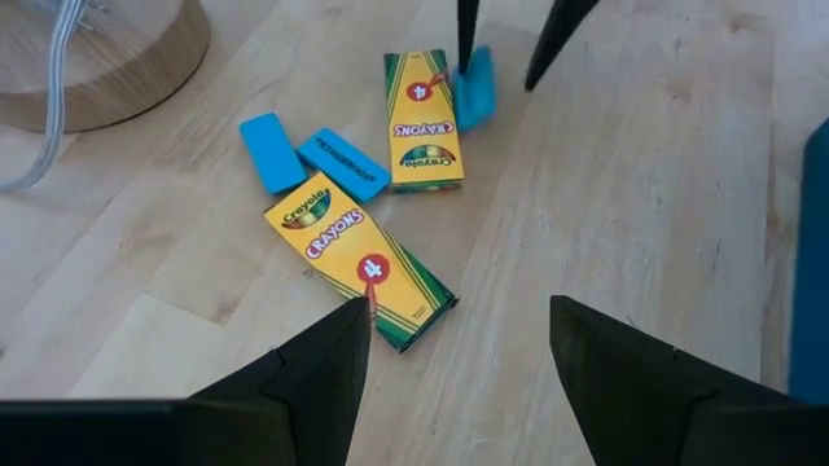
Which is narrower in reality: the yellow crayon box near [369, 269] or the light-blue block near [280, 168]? The light-blue block
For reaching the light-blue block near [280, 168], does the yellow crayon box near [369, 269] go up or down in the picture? Up
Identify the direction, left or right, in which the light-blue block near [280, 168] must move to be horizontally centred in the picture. Right
